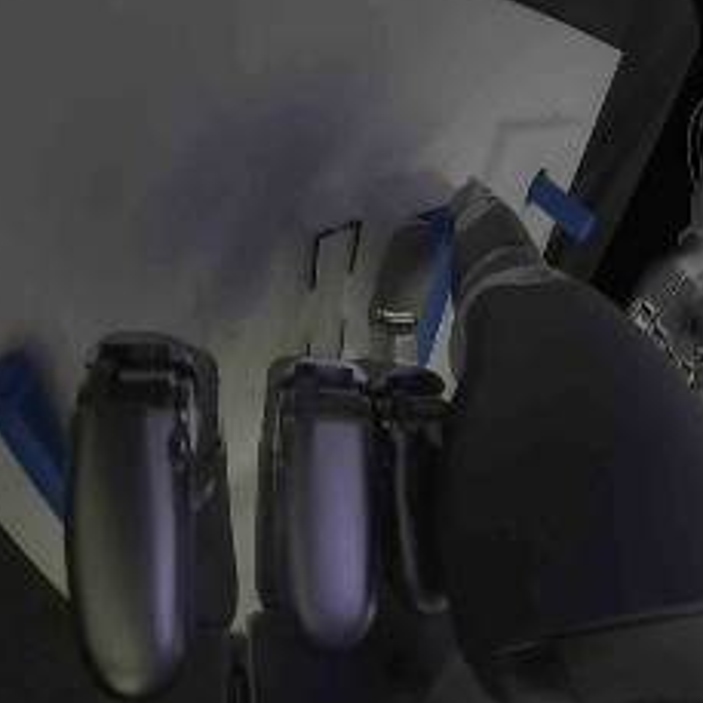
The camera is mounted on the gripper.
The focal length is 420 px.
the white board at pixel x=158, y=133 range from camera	0.084 m
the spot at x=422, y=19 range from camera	0.113 m
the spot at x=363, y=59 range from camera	0.109 m
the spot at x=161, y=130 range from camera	0.084 m
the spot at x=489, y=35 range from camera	0.137 m
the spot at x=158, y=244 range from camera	0.099 m
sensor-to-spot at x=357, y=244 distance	0.153 m
